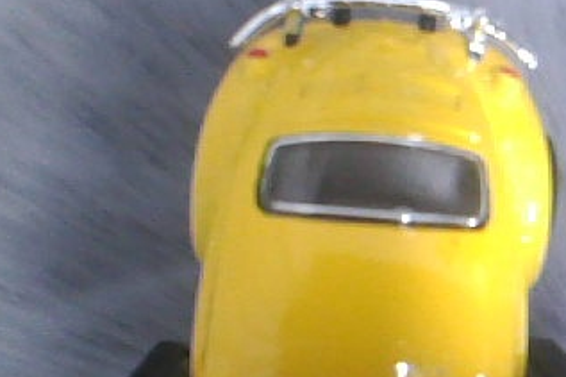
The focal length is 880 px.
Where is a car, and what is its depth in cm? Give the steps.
Location: (359, 345)
Edge pixels: (196, 324), (527, 344)
Size in the image = sqrt((527 - 196)**2 + (344 - 324)**2) = 332 px
Real size ~ 3.7 cm
Distance = focal length * real size / size in the image = 880 * 3.7 / 332 = 9.8 cm
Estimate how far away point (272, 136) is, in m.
0.102
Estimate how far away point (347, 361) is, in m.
0.092
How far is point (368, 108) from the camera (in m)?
0.101
